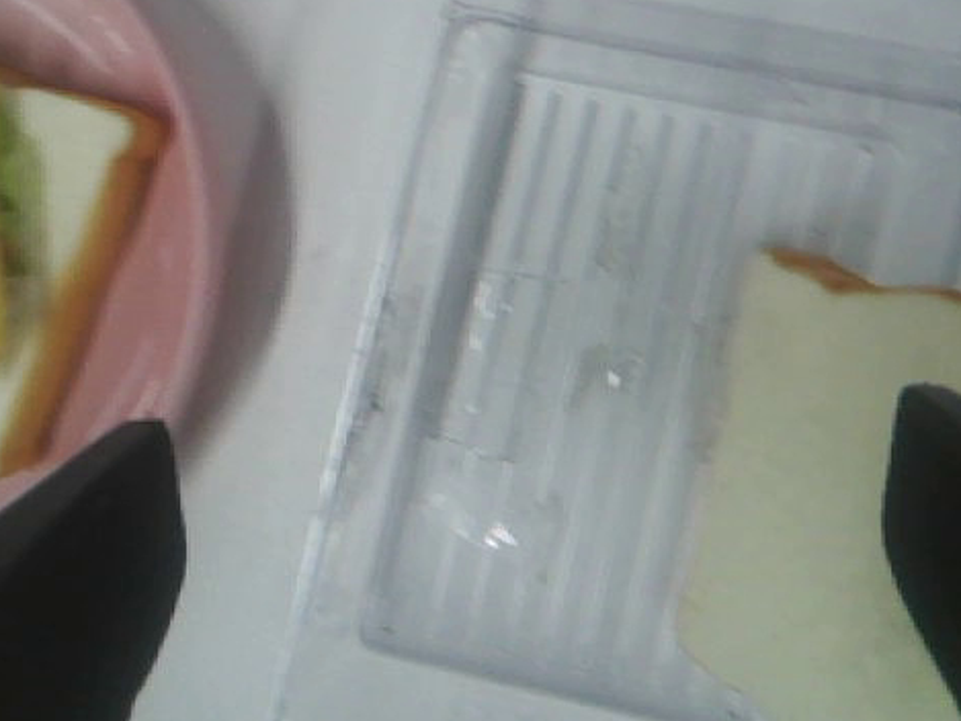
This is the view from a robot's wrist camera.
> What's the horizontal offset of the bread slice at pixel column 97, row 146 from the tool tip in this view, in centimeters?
11.0 left
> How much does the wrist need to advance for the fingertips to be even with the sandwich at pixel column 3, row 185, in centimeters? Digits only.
16.5
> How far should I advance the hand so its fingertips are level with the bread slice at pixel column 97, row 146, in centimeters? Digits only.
16.8
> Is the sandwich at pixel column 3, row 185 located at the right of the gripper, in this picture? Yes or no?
No
